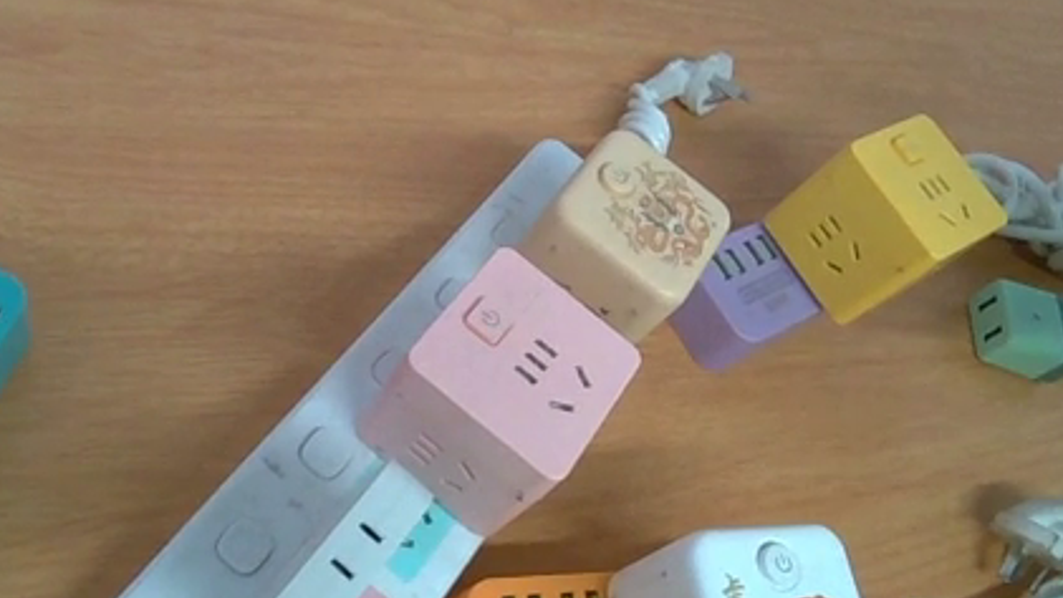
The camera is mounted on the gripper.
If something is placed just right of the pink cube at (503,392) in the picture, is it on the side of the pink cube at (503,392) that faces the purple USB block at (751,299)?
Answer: yes
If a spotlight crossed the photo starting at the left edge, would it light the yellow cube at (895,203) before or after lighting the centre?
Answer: after
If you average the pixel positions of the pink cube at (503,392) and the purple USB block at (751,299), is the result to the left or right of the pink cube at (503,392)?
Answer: right
